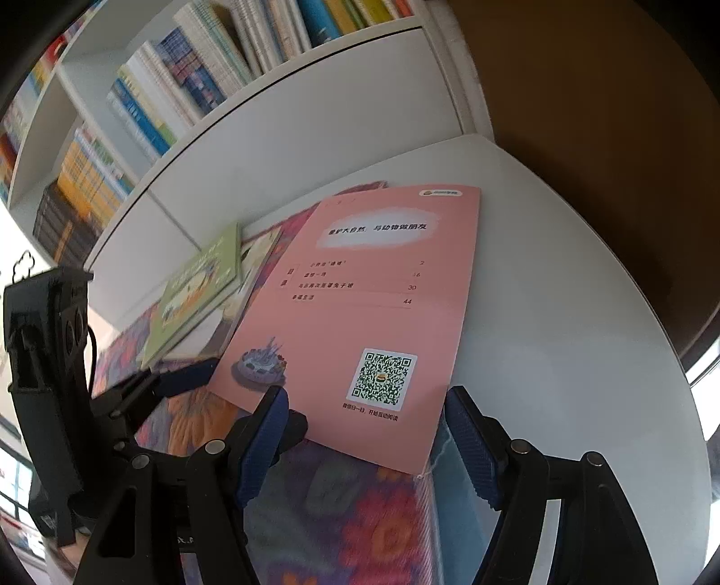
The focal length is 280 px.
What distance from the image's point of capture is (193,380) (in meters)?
0.183

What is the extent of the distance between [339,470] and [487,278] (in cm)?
14.7

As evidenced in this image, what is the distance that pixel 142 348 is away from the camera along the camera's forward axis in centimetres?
32.8

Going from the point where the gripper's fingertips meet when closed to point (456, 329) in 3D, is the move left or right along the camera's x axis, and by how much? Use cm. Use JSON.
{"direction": "right", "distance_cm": 5.1}

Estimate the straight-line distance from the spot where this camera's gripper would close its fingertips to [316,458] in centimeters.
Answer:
4.8

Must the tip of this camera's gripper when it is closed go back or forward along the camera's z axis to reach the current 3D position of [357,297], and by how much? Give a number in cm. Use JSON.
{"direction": "forward", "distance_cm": 5.8}

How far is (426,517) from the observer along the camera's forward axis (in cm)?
10.0

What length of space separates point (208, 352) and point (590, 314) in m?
0.302

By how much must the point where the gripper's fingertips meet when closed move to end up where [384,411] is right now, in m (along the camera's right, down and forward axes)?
(0.010, 0.010, 0.005)

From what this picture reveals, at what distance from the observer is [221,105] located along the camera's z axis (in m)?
0.246

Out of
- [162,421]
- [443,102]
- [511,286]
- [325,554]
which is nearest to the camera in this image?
[325,554]

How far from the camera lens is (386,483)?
0.378 ft

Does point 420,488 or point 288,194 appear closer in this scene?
point 420,488

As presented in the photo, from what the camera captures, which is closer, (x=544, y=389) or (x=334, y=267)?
(x=544, y=389)

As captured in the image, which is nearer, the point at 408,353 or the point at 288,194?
the point at 408,353

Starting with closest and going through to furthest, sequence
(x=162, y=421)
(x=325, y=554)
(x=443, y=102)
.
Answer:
1. (x=325, y=554)
2. (x=162, y=421)
3. (x=443, y=102)

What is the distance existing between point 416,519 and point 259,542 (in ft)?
0.311

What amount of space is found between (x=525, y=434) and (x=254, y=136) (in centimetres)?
41.4

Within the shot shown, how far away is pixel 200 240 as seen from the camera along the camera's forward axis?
41.5cm

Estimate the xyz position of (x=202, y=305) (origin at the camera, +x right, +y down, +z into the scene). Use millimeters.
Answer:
(-175, -14, 267)

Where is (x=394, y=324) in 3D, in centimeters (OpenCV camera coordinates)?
(1.9, 0.4, 16.3)

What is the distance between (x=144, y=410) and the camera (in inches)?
5.47

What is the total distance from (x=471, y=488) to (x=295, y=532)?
9.4 cm

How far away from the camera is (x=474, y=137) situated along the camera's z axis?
0.956 feet

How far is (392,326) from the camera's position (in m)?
0.163

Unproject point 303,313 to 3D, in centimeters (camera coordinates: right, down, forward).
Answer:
(-4.2, -0.3, 19.7)

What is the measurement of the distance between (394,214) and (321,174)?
17.9cm
